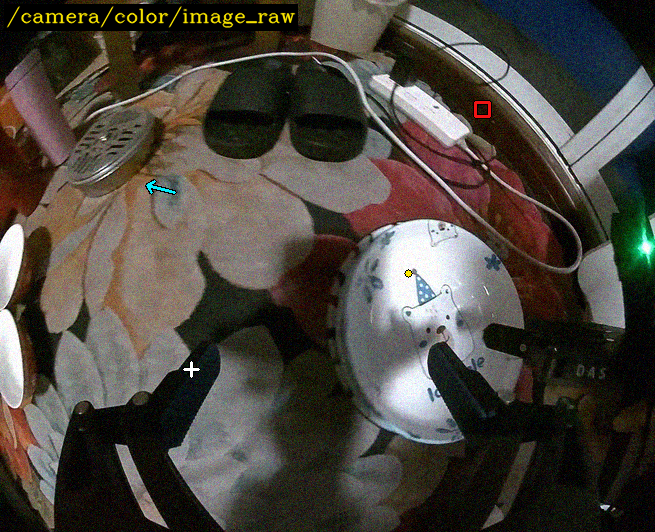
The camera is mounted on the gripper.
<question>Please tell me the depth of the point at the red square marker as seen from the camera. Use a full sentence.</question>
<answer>The point at the red square marker is at a depth of 14.8 inches.</answer>
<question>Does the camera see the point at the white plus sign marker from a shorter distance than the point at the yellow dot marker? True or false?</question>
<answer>true</answer>
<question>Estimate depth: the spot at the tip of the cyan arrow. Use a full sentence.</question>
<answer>The depth of the spot at the tip of the cyan arrow is 8.6 inches.</answer>
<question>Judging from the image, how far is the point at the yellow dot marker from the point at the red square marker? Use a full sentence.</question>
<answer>Taking depth into account, the point at the yellow dot marker and the point at the red square marker are 18.2 inches apart.</answer>
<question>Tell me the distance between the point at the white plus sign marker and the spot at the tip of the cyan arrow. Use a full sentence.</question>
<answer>In the real scene, the point at the white plus sign marker and the spot at the tip of the cyan arrow are separated by 9.6 inches, point to point.</answer>
